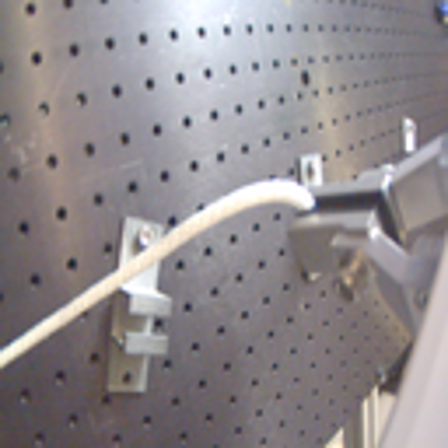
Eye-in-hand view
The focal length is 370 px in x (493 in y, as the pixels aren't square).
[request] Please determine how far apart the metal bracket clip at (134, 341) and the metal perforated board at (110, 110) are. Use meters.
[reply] 0.111
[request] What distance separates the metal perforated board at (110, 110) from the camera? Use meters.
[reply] 0.225
